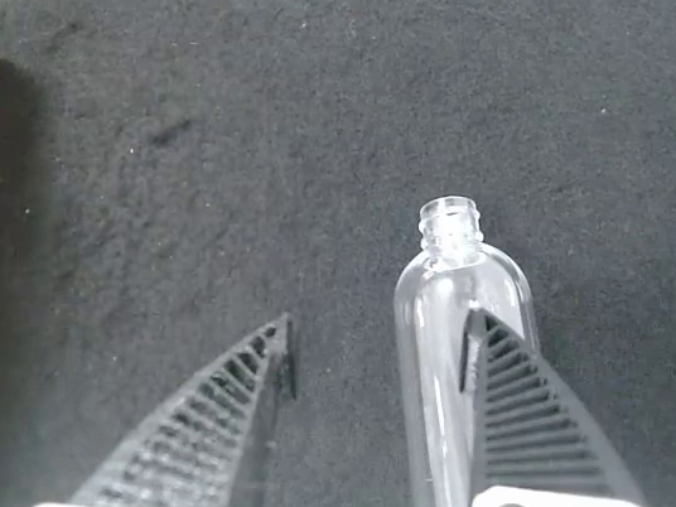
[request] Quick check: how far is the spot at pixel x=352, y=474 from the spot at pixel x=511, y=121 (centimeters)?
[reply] Around 14.0 cm.
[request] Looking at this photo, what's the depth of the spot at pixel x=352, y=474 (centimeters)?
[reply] Around 18.3 cm.
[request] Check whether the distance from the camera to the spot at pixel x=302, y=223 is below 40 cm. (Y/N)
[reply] Y.
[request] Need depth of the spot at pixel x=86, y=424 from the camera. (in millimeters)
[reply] Around 198 mm.
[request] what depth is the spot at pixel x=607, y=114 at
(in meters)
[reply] Around 0.214 m.
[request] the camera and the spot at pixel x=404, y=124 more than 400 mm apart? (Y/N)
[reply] N.
